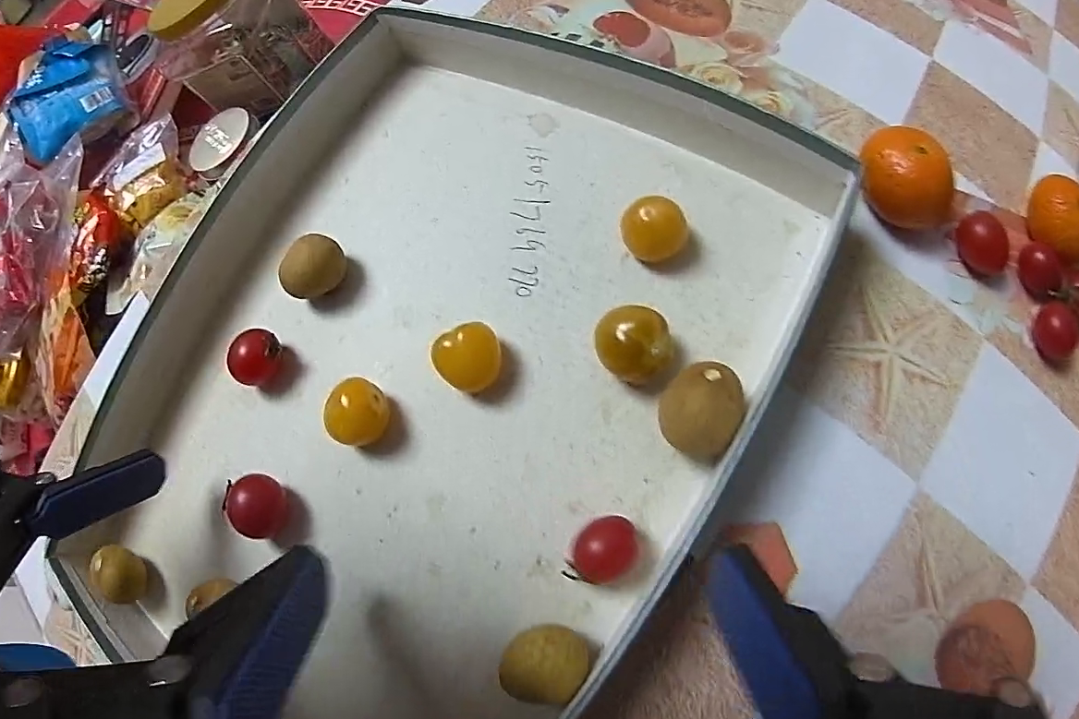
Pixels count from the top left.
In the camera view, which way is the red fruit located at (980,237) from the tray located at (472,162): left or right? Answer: right
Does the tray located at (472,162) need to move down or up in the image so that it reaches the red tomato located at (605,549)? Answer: down
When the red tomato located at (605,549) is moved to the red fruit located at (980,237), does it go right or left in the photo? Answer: right
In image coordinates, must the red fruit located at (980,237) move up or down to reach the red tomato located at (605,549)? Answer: down
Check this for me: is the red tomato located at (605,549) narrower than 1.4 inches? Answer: yes
